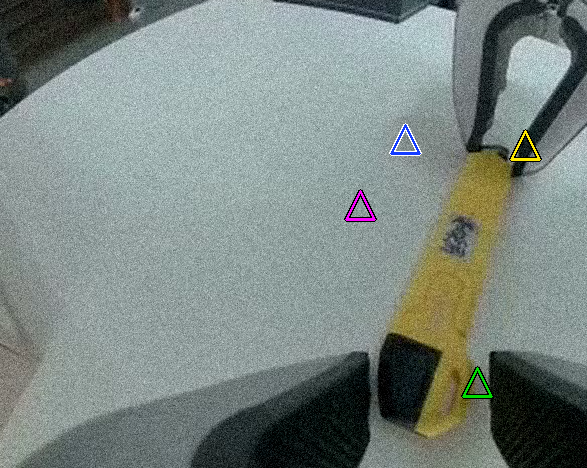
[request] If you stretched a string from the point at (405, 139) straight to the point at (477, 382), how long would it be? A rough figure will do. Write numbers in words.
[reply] Fifteen centimetres.
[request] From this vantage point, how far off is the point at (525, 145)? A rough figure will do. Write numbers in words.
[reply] Thirteen centimetres.
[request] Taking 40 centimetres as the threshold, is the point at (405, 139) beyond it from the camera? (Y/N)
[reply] N.
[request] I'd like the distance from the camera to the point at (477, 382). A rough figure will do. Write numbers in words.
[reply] Nine centimetres.
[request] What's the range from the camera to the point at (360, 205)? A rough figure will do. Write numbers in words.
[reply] Fifteen centimetres.
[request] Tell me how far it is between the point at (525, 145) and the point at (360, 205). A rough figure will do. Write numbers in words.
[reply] Ten centimetres.
